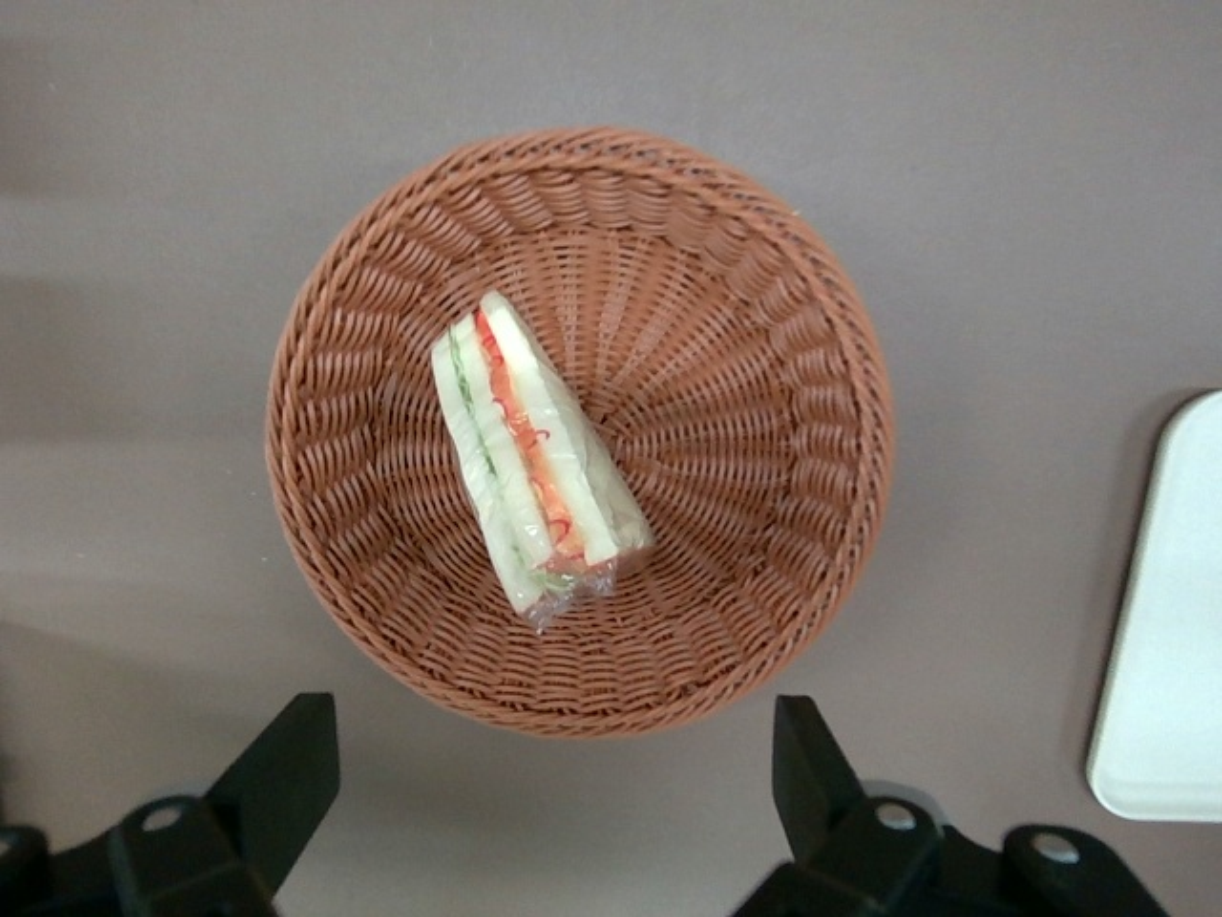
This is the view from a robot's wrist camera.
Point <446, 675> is 5.0 cm above the table.
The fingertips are 24.6 cm off the table.
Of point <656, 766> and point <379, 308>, point <656, 766> is lower.
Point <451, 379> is 5.3 cm above the table.
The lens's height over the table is 39.1 cm.
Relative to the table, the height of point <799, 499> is 2.2 cm.
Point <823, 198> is 0.0 cm above the table.
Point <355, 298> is 4.6 cm above the table.
